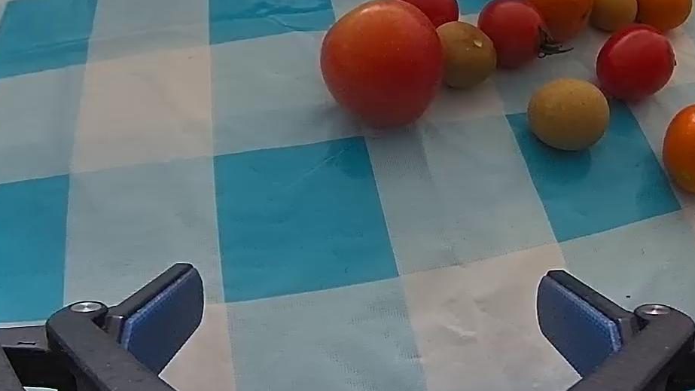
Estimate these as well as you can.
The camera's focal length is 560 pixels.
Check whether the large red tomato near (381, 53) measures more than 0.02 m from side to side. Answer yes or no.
yes
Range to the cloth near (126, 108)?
0.207 m
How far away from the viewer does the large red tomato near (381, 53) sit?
0.180 m
